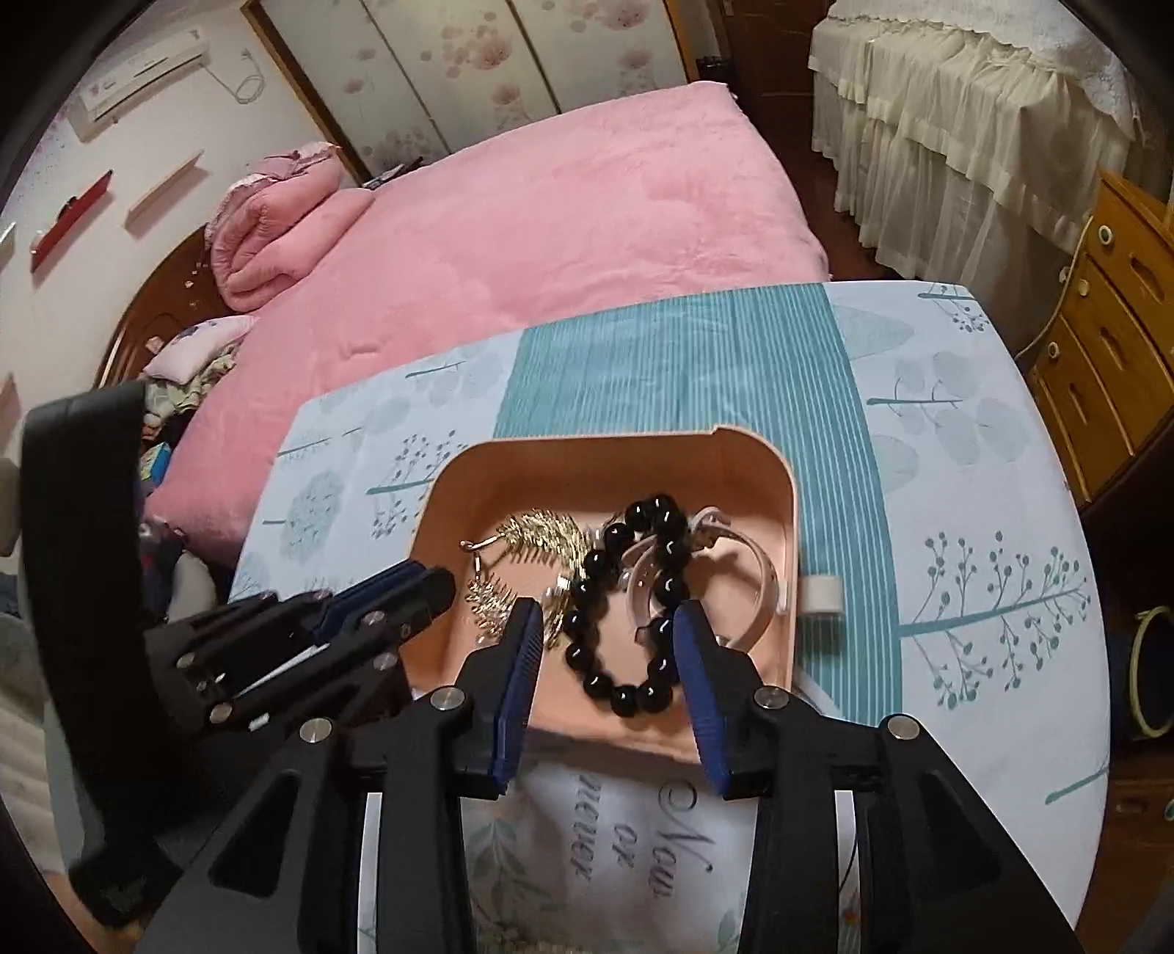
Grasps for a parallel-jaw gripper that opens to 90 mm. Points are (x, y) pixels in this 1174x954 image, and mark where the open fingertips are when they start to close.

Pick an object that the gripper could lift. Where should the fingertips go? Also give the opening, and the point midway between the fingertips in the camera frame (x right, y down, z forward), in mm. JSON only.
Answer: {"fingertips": [[622, 767], [634, 707]], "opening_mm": 26, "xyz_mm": [9, 96, 168]}

